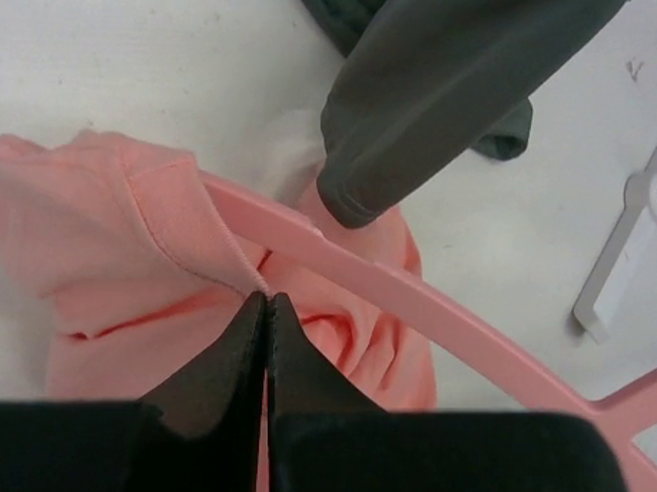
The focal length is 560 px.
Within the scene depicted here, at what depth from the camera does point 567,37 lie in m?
0.22

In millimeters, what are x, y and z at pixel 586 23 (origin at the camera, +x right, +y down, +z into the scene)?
(96, -83, 212)

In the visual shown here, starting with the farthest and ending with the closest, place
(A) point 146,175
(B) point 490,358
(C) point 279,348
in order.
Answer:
(B) point 490,358, (A) point 146,175, (C) point 279,348

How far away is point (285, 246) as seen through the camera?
204 millimetres

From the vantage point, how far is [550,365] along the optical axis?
1.707 ft

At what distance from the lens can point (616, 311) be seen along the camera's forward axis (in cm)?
54.8

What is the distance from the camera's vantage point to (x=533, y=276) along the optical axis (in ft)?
1.69

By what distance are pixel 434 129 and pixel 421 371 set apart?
173mm

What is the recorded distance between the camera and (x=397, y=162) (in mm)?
268

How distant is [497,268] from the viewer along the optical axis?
0.49 metres

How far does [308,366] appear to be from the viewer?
9.6 centimetres

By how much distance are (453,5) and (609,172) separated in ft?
1.36

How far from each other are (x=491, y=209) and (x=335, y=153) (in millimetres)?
230

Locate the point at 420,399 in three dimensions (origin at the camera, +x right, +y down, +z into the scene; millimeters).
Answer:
(59, 100, 367)

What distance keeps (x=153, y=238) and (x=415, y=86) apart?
154 millimetres

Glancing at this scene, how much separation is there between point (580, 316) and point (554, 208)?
104 millimetres

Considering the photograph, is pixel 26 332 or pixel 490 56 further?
pixel 26 332

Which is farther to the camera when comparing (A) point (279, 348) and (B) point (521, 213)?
(B) point (521, 213)

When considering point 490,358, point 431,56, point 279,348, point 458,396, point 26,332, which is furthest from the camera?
point 458,396

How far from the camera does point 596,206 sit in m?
0.58

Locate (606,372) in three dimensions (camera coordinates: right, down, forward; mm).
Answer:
(272, 124, 563)

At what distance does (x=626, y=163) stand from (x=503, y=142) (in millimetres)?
206
